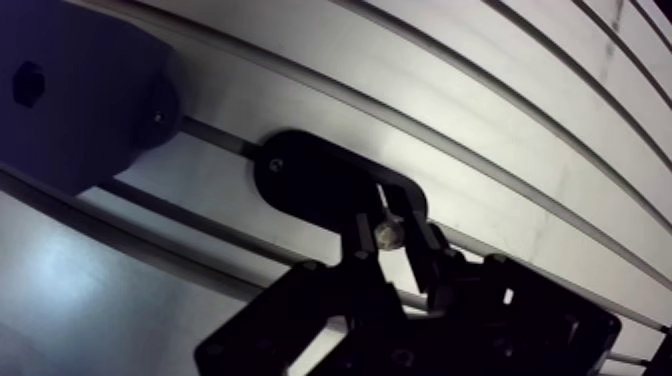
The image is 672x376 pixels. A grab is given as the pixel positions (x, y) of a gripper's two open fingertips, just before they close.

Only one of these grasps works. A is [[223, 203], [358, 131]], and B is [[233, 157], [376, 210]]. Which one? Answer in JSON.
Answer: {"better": "B", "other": "slips"}

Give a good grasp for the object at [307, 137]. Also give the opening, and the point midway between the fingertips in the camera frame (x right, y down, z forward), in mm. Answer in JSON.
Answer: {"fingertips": [[243, 159], [381, 193]], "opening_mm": 80, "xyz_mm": [-4, -8, 213]}

